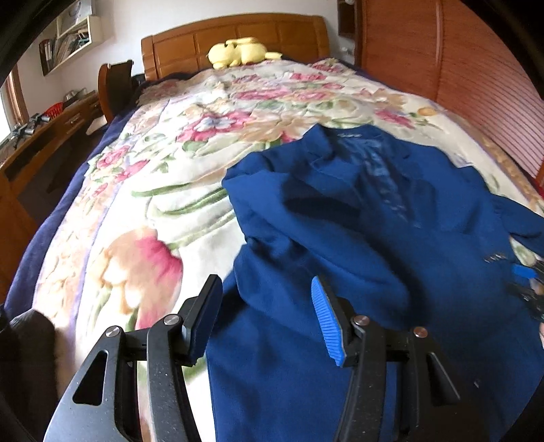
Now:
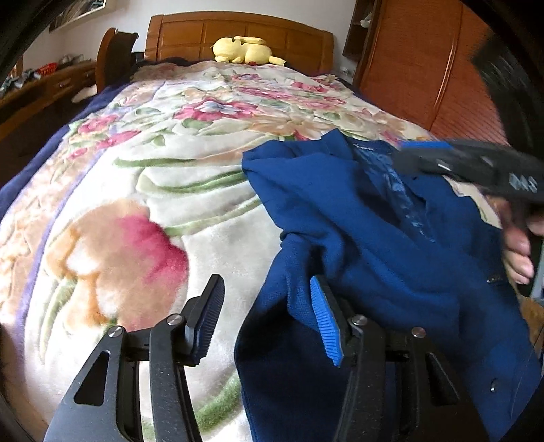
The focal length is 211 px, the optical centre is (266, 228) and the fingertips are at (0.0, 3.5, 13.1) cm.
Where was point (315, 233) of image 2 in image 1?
[266, 237]
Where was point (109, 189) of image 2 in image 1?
[128, 219]
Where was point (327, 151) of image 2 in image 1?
[306, 150]
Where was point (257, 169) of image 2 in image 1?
[229, 188]
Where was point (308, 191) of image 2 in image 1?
[258, 204]
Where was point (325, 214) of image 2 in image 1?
[268, 221]
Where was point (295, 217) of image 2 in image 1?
[253, 224]
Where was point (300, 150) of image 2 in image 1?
[277, 156]
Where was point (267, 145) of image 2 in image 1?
[246, 159]
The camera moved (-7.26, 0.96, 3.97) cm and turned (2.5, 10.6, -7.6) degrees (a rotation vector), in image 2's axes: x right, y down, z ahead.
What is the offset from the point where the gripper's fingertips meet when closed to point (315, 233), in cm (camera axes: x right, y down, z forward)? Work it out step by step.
Same point in image 1: (266, 237)
Lens distortion: small
Without the rotation = (266, 237) rotated by (-2.5, -10.6, 7.6) degrees = (225, 244)
Parallax in x = 225 - 315 = -90 px
Pixels from centre = 225 - 266 = -41 px
Depth = (focal length × move right - pixels from centre × move ahead) / parallax = (211 × (-7.26) - (-41) × 3.97) / (-90) = (-1531.86 - (-162.77)) / (-90) = -1369.09 / (-90) = 15.2 cm
Right of the camera = (x - centre x) × depth / focal length = (315 - 266) × 15.2 / 211 = 3.5 cm
Down from the camera = (y - centre y) × depth / focal length = (233 - 228) × 15.2 / 211 = 0.4 cm
From the fingertips = (right, down, depth) - fingertips = (3.5, 0.4, 15.2) - (0.0, 3.5, 13.1) = (3.5, -3.1, 2.1) cm
Would the fingertips close on that exact spot? no
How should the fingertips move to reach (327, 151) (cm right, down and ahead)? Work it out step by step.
Same point in image 1: (306, 150)
Lens distortion: small
Without the rotation = (306, 150) rotated by (-2.5, -10.6, 7.6) degrees = (275, 165)
Parallax in x = 275 - 327 = -52 px
Pixels from centre = 275 - 266 = 9 px
Depth = (focal length × move right - pixels from centre × move ahead) / parallax = (211 × (-7.26) - 9 × 3.97) / (-52) = (-1531.86 - 35.73) / (-52) = -1567.59 / (-52) = 30.1 cm
Right of the camera ≈ 9.5 cm
Down from the camera ≈ -12.1 cm
From the fingertips = (right, down, depth) - fingertips = (9.5, -12.1, 30.1) - (0.0, 3.5, 13.1) = (9.5, -15.6, 17.0) cm
Would the fingertips close on that exact spot? no
